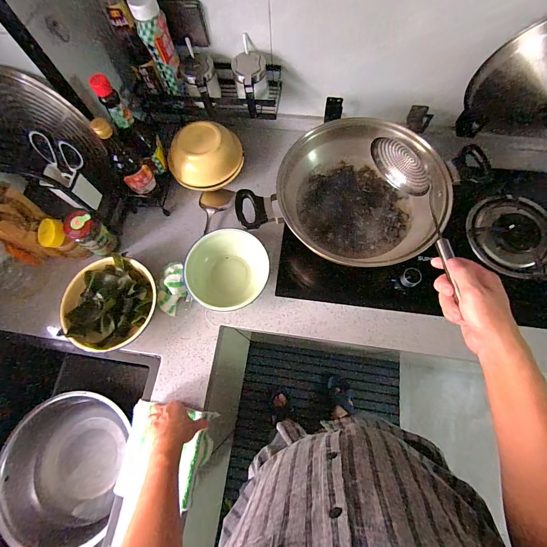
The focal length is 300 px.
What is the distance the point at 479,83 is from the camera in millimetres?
652

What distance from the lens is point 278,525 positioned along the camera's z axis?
0.957 feet

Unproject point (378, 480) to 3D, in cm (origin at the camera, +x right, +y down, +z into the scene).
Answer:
(11.0, 21.6, 32.3)

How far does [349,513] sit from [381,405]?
1.16 m

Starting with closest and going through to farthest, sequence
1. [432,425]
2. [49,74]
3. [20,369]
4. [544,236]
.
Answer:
1. [49,74]
2. [544,236]
3. [20,369]
4. [432,425]

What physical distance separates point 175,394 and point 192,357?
0.08 metres

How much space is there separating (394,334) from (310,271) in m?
0.27

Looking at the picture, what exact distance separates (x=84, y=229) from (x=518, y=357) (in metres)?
0.78

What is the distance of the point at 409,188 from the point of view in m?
0.59

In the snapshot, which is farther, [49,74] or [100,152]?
[100,152]

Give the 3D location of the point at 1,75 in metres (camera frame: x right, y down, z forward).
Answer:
(-0.512, -0.373, 0.554)

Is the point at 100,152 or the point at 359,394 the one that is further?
the point at 359,394

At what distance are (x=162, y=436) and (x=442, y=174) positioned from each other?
71.7cm

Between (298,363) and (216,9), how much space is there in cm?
124.7

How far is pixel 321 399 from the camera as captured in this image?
1.34 m

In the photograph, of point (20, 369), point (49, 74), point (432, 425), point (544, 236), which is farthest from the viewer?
point (432, 425)

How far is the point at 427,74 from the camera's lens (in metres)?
0.69

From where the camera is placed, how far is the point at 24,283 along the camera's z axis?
28.56 inches

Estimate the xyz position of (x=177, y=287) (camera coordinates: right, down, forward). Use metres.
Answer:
(-0.217, 0.031, 0.686)

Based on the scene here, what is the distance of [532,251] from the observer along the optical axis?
2.292 ft

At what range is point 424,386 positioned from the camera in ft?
4.26

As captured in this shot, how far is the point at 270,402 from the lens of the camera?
52.03 inches

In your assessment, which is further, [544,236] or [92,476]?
[92,476]
